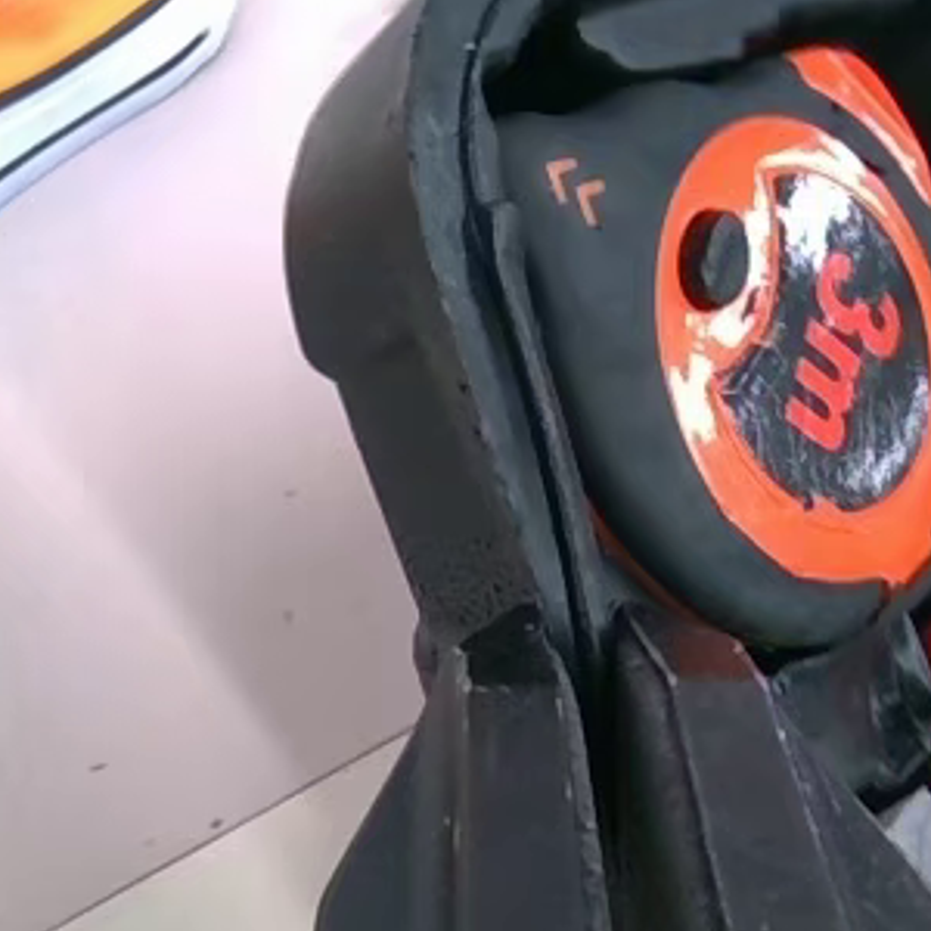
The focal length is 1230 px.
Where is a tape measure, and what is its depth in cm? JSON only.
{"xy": [746, 274], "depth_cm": 10.9}
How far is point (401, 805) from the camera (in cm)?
7.3
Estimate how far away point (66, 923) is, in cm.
18.4
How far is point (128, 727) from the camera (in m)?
0.199
